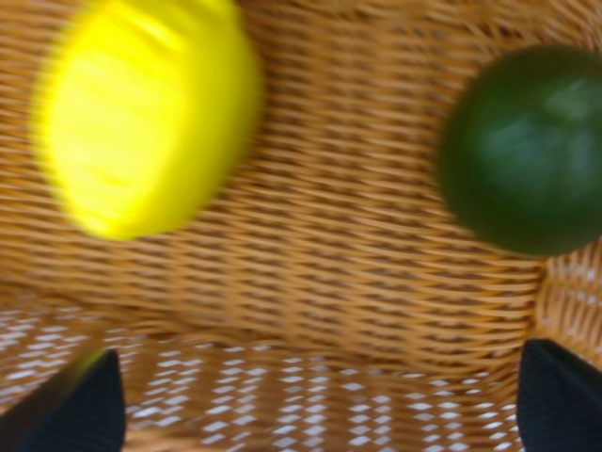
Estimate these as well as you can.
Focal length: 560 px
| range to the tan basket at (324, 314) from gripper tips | 0.114 m |
